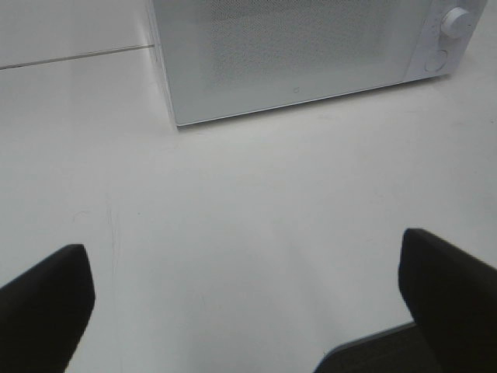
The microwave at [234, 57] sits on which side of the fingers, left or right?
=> left
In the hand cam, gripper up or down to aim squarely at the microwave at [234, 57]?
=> up
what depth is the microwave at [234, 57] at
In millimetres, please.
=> about 464 millimeters
